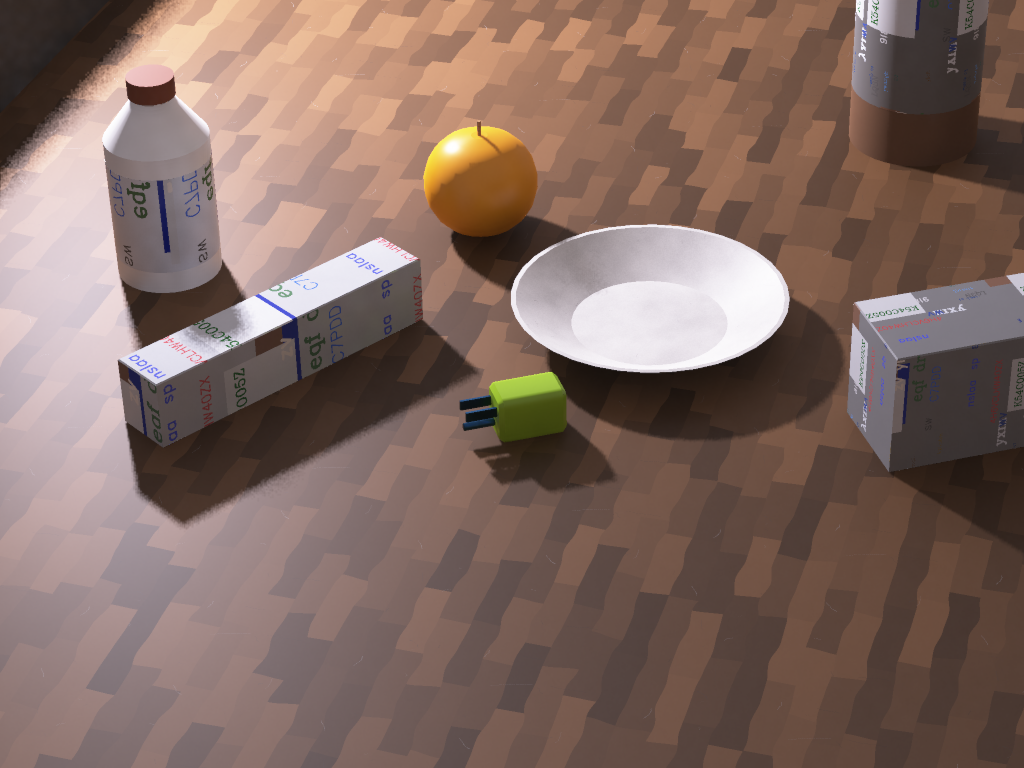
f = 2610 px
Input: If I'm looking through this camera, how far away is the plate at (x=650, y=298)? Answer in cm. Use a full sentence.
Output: The plate at (x=650, y=298) lies at roughly 164 cm from the camera.
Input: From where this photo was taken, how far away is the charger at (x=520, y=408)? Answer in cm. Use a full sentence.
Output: The charger at (x=520, y=408) appears at a camera distance of 151 cm.
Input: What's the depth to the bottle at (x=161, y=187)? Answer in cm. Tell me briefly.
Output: The bottle at (x=161, y=187) sits 162 cm from the camera.
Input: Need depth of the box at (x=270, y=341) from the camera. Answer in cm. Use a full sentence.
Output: Judging by eye, the box at (x=270, y=341) is 155 cm from the camera.
